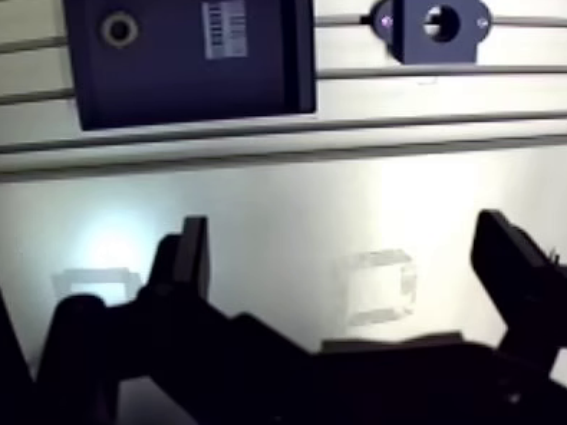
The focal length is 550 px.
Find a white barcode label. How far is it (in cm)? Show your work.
Position in the image: (224, 15)
Edge pixels: (222, 1), (227, 56)
Span in the image = sqrt((227 - 222)^2 + (56 - 1)^2) = 55 px
Actual span ≈ 4.8 cm
Depth = focal length * actual span / span in the image = 550 * 4.8 / 55 = 48.0 cm
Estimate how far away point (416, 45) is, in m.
0.466
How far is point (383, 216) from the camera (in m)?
0.548
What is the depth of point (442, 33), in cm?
47.7
